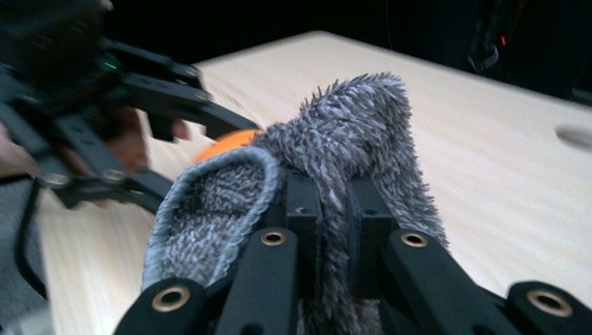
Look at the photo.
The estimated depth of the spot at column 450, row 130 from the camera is 373 millimetres.
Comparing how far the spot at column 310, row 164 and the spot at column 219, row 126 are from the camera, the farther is the spot at column 219, row 126.
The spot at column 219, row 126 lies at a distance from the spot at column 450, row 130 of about 305 millimetres.
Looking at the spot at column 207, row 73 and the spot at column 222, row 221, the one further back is the spot at column 207, row 73.
